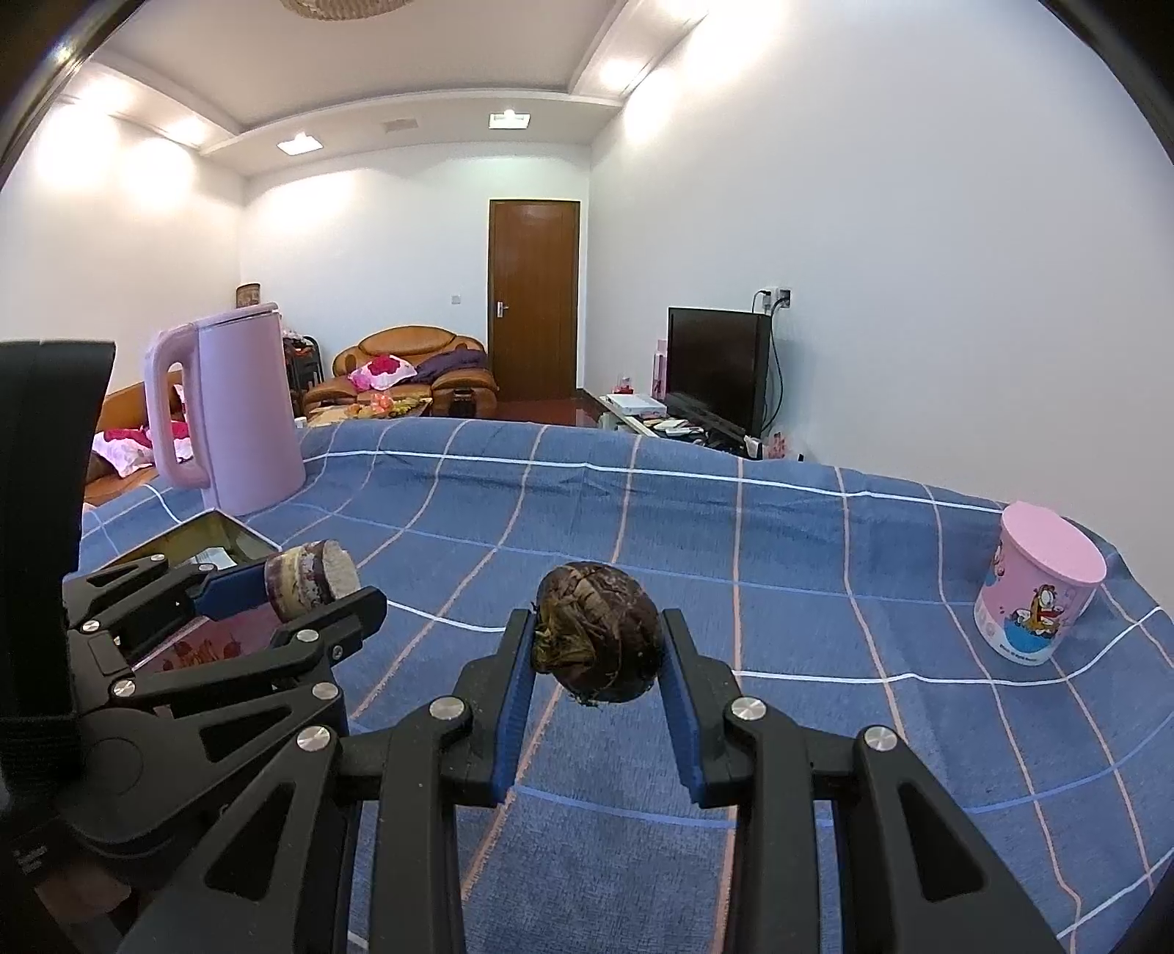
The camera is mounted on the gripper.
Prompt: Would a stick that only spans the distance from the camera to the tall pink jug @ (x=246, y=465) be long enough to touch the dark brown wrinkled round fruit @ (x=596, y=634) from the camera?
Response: yes

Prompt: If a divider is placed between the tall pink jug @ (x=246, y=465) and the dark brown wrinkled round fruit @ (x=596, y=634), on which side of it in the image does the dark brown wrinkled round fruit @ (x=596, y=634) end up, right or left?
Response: right

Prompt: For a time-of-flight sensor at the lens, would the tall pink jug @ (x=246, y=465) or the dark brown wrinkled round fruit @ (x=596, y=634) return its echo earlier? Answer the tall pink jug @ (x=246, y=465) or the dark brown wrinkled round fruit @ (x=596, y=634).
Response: the dark brown wrinkled round fruit

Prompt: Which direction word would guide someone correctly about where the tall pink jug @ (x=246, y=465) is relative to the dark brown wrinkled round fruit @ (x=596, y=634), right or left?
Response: left

